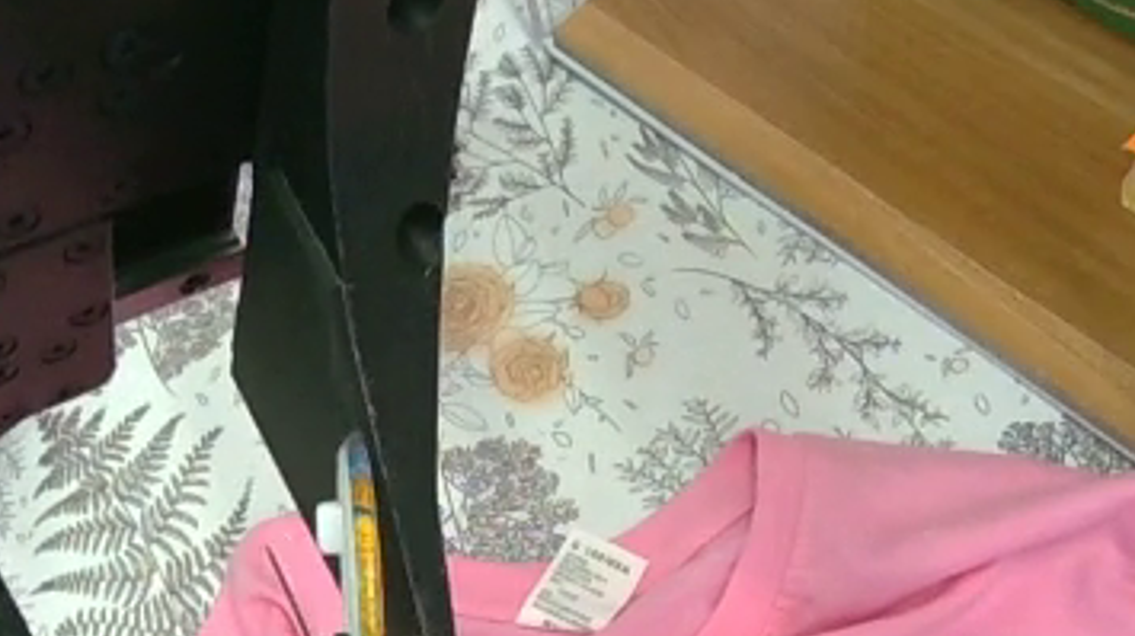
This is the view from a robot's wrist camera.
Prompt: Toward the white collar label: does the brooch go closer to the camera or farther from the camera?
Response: farther

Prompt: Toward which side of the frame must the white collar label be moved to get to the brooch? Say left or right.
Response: left

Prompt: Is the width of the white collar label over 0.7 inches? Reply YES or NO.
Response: YES

